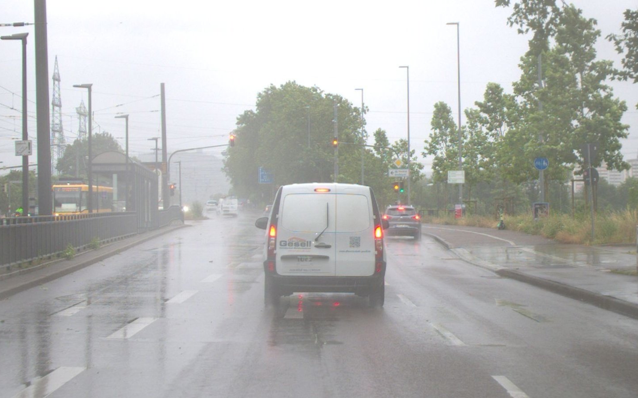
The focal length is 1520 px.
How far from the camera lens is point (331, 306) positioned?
20.9m

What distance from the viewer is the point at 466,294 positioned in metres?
25.0

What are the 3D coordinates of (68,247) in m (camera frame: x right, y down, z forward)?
(-5.52, 1.05, 33.65)

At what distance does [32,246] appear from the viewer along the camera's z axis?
28278 millimetres

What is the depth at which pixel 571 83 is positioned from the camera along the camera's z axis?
57076 millimetres

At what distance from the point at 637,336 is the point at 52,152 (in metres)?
20.7

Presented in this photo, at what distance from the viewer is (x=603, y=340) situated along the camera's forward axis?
1704 centimetres

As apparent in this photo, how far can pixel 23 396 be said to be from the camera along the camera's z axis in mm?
11421

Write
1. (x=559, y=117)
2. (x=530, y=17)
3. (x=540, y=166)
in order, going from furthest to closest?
1. (x=540, y=166)
2. (x=559, y=117)
3. (x=530, y=17)

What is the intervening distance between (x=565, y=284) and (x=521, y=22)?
21.8ft

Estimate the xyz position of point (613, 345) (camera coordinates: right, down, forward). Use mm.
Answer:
(3196, 1579, 16465)

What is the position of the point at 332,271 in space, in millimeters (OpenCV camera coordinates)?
(179, 981, 20820)

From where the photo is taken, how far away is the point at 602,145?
4834 centimetres

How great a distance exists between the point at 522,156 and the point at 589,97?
1166 cm

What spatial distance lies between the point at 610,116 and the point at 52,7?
26.7 m

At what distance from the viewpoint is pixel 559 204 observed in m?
63.2

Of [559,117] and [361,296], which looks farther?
[559,117]

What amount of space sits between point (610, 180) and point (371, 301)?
3796 cm

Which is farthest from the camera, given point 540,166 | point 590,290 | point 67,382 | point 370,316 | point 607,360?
point 540,166

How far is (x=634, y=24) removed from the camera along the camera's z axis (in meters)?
29.3

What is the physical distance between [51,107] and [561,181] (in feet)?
105

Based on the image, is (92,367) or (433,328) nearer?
(92,367)
